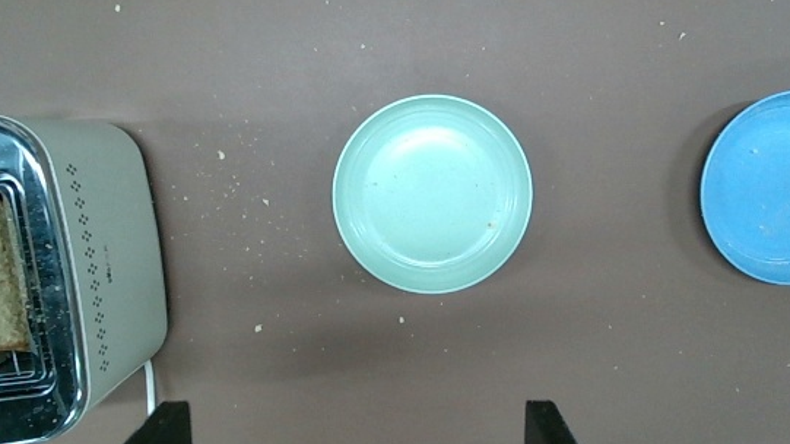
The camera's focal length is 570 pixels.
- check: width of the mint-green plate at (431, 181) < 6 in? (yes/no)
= No.
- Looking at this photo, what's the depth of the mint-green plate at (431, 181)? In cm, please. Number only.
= 57.8
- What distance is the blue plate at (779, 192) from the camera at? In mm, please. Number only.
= 578
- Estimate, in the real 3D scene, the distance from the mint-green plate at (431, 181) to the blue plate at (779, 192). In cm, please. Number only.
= 35.9
